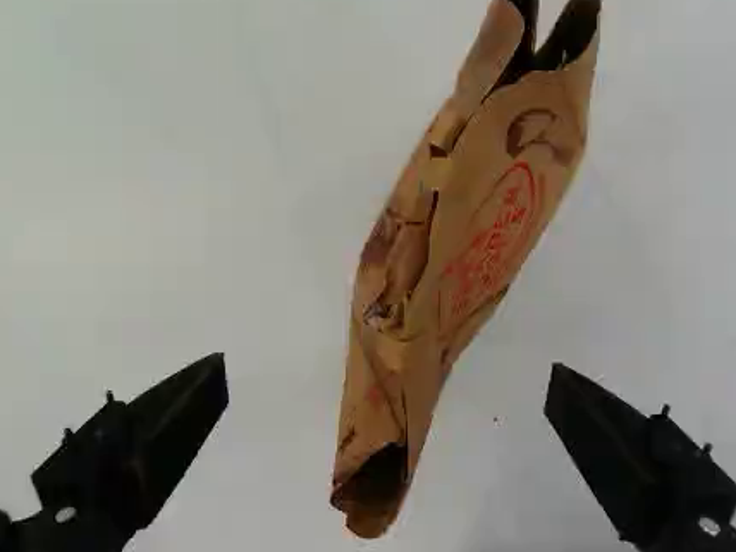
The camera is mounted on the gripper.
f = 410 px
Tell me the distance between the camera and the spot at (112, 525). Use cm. 11.2 centimetres
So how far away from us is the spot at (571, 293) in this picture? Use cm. 54.6 centimetres
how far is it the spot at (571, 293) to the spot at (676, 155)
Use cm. 21.0 centimetres
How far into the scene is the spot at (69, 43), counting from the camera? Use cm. 60.6 centimetres
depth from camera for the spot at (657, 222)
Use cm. 51.0 centimetres
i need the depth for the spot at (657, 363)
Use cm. 54.4 centimetres
